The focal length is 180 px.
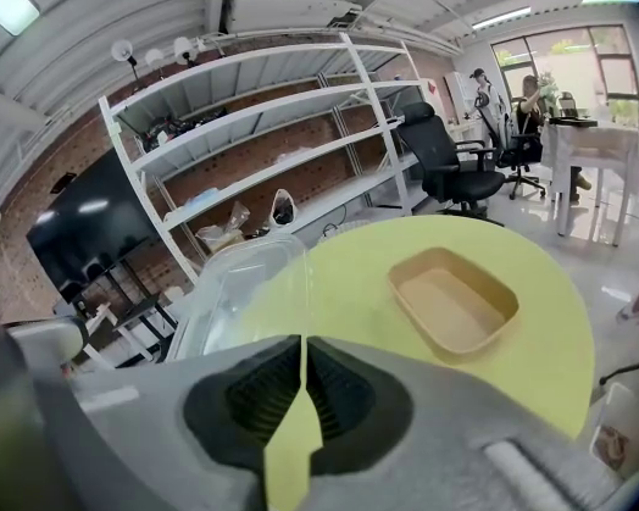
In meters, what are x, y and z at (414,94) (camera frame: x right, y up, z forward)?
(1.298, 2.081, 1.811)

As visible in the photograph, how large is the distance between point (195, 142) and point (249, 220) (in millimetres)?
920

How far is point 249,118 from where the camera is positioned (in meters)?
1.10

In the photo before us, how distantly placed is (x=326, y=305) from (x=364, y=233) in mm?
251

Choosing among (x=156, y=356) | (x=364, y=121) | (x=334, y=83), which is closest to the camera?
(x=156, y=356)

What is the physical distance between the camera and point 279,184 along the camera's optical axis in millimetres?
1834

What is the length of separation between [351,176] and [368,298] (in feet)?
7.26

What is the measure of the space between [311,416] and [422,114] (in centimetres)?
196.4

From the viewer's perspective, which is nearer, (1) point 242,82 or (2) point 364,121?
(1) point 242,82

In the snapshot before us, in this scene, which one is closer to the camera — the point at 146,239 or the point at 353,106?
the point at 146,239

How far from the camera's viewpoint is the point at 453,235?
358 mm

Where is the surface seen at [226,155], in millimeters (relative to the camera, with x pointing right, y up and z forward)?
(-884, 963, 1489)

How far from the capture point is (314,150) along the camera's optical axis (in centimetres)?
123.7

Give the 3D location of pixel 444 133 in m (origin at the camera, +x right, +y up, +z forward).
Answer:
(1.152, 1.073, 1.312)

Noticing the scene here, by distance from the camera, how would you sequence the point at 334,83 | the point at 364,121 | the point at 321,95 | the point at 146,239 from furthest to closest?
the point at 364,121 > the point at 334,83 > the point at 321,95 > the point at 146,239

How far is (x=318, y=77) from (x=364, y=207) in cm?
169.7

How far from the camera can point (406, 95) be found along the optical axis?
74.15 inches

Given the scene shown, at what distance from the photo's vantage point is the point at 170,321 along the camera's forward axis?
1.31 m

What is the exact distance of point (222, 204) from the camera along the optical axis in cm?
156.7

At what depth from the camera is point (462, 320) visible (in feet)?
0.67

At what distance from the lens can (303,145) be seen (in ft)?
6.00

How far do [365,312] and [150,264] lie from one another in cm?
201.0

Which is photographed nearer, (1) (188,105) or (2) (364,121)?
(1) (188,105)
